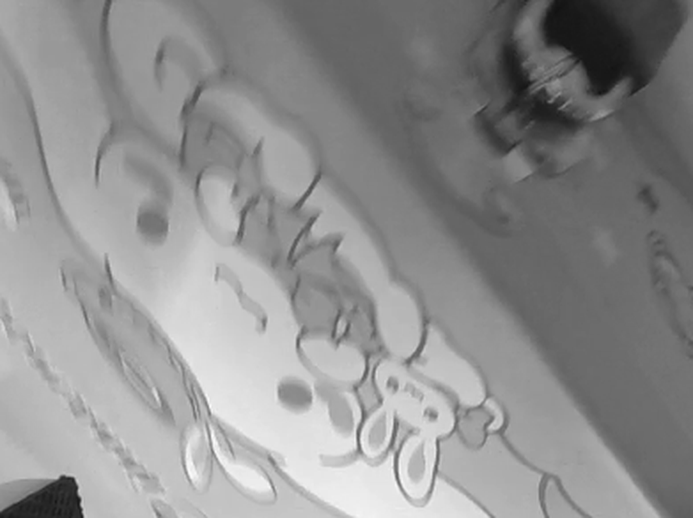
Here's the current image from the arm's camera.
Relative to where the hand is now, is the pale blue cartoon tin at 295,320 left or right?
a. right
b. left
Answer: b.
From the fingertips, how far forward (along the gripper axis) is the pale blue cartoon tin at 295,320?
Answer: 1.0 cm
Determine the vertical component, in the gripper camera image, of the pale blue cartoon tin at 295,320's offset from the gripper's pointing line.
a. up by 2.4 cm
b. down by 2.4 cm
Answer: a.
